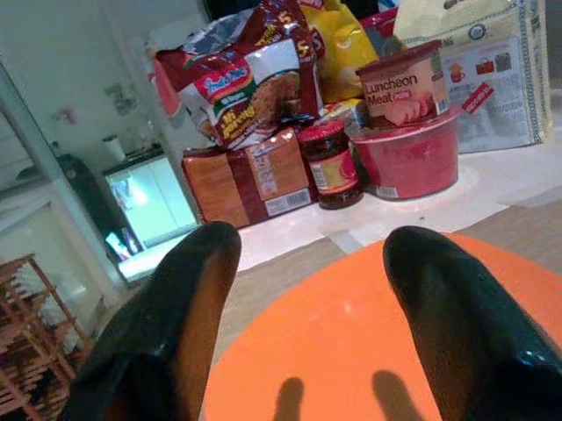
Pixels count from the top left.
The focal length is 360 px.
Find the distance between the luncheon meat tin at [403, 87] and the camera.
15.6 inches.

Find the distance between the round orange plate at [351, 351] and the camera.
9.2 inches.

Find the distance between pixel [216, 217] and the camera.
20.4 inches.

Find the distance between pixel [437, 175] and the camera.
16.3 inches.

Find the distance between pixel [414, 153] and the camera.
15.8 inches.

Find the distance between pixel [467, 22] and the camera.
16.7 inches.

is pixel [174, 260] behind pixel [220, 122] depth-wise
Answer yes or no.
No.

